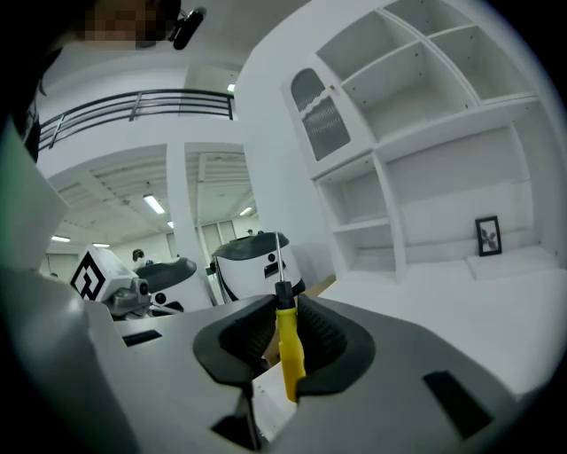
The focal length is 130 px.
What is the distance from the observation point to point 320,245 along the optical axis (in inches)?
41.60

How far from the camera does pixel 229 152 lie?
193.0 cm

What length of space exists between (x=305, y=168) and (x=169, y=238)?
6.030 m

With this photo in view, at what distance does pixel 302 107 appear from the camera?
1.860ft

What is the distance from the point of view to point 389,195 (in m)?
0.406

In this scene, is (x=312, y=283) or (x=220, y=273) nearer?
(x=220, y=273)

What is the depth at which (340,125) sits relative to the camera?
45.3 cm

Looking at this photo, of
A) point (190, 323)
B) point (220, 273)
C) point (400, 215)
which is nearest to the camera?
point (190, 323)

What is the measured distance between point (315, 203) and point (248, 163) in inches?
53.25

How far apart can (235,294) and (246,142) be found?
1.992 meters

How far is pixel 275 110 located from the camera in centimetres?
114.5

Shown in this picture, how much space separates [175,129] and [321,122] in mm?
2025

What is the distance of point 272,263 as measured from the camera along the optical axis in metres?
0.879

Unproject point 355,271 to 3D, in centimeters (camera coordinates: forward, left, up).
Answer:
(64.9, -37.6, -23.6)

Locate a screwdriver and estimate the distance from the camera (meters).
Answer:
(290,349), 0.092 meters

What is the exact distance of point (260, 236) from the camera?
902 millimetres

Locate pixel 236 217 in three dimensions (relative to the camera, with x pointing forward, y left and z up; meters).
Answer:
(5.366, 2.026, 0.422)

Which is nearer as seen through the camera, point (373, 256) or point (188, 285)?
point (188, 285)
